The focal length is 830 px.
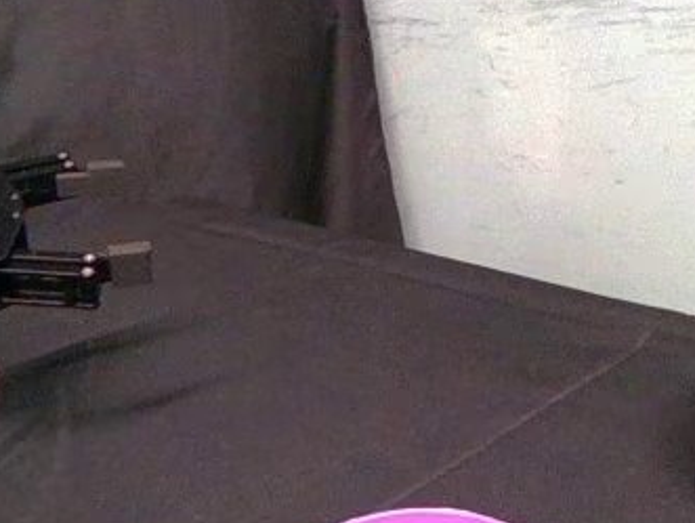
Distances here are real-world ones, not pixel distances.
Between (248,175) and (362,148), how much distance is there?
15.0cm

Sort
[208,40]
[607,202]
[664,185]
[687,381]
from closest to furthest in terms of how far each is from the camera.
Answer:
[687,381] → [664,185] → [607,202] → [208,40]

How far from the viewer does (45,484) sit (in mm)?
366

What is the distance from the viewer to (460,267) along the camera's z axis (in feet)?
1.921

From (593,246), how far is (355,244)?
30.7 centimetres

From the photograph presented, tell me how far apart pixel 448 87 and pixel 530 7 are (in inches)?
5.87

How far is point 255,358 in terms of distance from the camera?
0.476 meters

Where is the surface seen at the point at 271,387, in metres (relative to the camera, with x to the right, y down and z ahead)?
(-0.040, 0.067, 0.437)

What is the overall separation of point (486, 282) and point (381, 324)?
0.295ft

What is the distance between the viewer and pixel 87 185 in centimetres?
42.4

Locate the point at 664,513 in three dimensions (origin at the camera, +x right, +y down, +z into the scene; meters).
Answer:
(0.118, 0.093, 0.299)

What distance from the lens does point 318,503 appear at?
0.331m

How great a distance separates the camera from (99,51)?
2.725ft

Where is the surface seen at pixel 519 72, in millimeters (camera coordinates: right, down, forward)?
(179, -196, 868)

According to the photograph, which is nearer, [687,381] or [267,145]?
[687,381]

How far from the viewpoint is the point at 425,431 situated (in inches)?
14.81

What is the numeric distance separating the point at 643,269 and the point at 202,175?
0.470 m

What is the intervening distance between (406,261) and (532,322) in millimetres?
150

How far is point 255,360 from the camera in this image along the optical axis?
47.3cm

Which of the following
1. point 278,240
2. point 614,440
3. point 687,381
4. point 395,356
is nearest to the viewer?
point 614,440

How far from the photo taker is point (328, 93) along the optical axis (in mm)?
987

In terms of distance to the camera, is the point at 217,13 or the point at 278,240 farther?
the point at 217,13
